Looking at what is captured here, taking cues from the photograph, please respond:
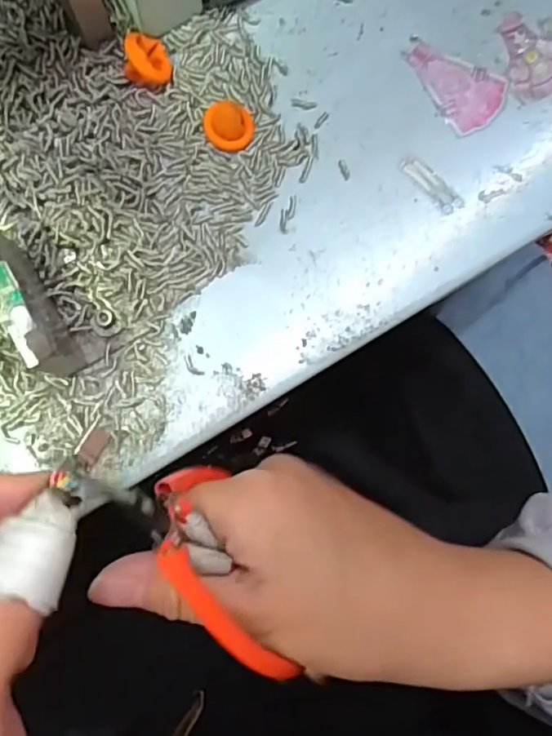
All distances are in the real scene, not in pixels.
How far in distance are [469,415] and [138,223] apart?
32.4cm

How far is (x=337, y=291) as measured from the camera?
0.23 metres

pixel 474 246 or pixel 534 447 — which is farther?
pixel 534 447

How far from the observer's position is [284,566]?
17.8 centimetres

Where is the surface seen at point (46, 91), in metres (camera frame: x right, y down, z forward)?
(-0.090, -0.109, 0.229)

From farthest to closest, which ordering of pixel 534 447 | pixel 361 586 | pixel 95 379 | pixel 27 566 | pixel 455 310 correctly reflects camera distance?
pixel 455 310, pixel 534 447, pixel 95 379, pixel 361 586, pixel 27 566

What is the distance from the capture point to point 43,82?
23.0 centimetres

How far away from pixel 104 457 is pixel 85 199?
99mm

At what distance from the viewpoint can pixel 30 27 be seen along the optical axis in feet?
0.76

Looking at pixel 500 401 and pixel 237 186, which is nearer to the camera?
pixel 237 186

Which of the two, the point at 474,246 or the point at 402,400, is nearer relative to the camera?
the point at 474,246

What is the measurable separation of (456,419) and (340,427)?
93 millimetres

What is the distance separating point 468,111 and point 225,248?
11.5 centimetres

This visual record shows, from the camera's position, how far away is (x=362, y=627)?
17.4 cm

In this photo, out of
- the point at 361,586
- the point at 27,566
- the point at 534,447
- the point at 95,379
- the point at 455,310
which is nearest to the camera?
the point at 27,566

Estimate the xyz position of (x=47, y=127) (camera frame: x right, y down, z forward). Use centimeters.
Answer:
(-8.9, -9.4, 22.7)

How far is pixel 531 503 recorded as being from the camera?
0.23 m

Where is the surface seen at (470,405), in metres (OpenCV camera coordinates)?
(0.154, 0.030, 0.460)

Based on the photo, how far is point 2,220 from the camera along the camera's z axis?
0.730 feet

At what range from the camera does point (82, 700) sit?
405mm

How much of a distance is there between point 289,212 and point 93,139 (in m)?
0.08

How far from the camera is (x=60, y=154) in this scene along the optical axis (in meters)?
0.22

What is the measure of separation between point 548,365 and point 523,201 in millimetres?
268
